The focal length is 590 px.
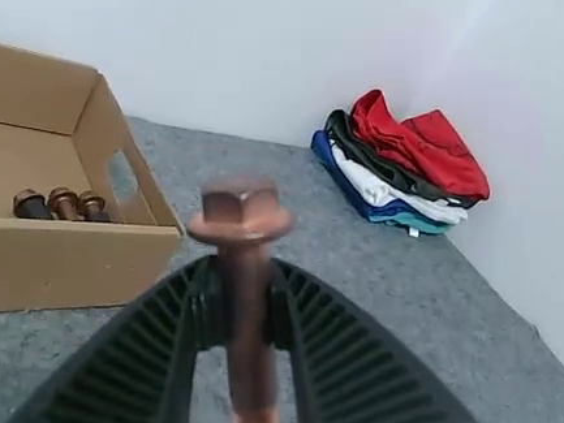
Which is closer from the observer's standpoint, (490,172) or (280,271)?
(280,271)

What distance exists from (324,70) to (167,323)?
0.595 m

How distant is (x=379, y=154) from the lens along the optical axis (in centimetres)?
67.5

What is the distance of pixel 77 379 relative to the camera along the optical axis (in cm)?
9.2

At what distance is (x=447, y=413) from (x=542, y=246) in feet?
2.158

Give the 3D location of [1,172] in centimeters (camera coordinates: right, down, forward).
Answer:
(-19.7, -2.8, 41.3)

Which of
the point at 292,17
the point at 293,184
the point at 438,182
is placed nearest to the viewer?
the point at 292,17

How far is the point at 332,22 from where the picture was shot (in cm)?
62.7

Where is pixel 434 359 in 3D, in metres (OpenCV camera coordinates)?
(0.134, 0.130, 0.528)

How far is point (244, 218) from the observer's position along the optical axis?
11.4 cm

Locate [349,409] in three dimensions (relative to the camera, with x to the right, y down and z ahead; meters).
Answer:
(0.010, 0.029, 0.088)

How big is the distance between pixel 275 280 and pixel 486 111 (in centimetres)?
67.8

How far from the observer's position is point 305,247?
0.556m

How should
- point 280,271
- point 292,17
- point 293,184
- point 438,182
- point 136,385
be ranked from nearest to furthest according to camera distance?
point 136,385 < point 280,271 < point 292,17 < point 293,184 < point 438,182

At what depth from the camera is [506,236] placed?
714 millimetres

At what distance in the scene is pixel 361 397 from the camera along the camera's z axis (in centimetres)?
9.0

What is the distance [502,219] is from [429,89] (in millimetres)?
204

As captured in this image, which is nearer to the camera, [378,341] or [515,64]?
[378,341]

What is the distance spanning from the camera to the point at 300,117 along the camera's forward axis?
0.703 metres

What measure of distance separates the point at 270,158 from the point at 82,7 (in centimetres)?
26.8

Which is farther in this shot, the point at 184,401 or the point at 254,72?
the point at 254,72

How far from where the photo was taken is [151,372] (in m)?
0.098

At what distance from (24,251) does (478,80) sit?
612 mm
